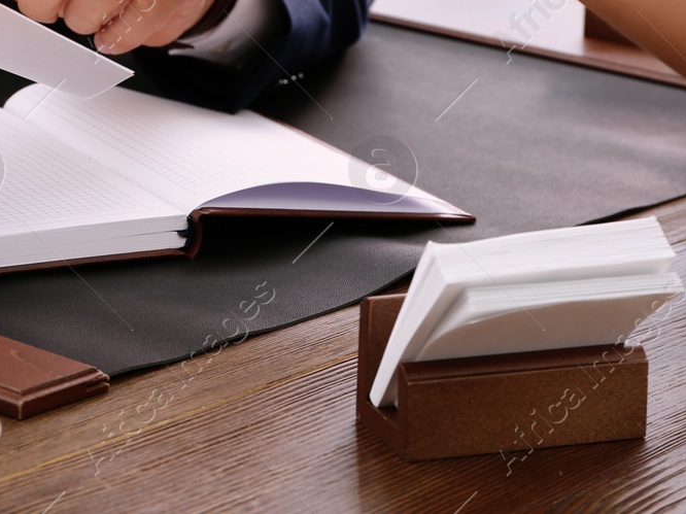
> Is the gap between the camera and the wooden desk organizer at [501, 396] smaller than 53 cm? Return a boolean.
false
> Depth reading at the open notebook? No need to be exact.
91 cm
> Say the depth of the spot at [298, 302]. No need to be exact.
83 cm
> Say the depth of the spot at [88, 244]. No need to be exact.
86 cm
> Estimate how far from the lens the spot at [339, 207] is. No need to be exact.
90 cm
